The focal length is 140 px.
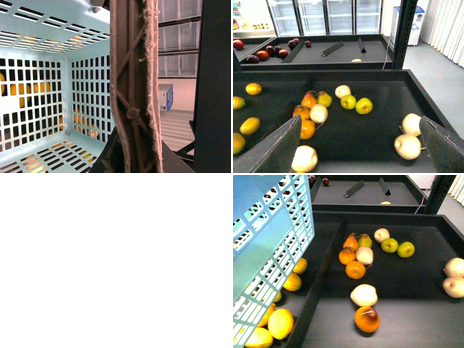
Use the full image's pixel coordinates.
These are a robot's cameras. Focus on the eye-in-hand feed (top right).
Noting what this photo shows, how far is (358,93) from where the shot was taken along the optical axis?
31.69 inches

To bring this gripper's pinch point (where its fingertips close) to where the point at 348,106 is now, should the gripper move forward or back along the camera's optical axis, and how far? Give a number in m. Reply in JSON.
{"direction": "forward", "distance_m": 0.572}

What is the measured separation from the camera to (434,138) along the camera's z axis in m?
0.083

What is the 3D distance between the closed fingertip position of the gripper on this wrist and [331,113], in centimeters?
58.9

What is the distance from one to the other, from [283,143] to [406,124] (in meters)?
0.542

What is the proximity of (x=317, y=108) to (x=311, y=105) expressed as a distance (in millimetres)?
51

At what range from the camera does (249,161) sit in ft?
0.199

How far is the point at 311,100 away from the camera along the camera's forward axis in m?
0.675

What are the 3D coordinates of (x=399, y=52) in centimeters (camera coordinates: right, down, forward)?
(30.1, -21.4, 84.5)

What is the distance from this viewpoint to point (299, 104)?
73.3 cm

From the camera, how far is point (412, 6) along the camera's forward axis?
0.700 meters

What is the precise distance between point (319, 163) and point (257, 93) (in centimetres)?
59.6

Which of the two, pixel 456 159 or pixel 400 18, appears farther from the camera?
pixel 400 18

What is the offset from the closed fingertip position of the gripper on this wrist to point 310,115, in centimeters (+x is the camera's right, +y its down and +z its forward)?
(-16.6, 9.2, 50.2)

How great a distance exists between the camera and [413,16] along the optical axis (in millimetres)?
729

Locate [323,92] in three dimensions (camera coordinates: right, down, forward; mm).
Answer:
(-126, 23, 730)

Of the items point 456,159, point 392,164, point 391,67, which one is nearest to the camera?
point 456,159

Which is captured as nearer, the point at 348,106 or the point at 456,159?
the point at 456,159

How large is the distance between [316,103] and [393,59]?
1.779 feet

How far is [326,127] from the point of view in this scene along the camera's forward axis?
23.79 inches

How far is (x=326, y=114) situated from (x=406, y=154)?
13.40 inches

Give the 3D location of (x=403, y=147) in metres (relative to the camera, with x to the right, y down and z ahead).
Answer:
(0.173, 0.189, 0.450)

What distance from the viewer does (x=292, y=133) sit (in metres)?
0.084

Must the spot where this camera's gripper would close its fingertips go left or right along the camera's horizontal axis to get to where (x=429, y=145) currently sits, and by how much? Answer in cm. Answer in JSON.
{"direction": "right", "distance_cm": 4.2}

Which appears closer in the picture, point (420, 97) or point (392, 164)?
point (392, 164)

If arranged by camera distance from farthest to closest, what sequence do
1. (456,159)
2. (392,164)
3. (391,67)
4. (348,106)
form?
(391,67)
(348,106)
(392,164)
(456,159)
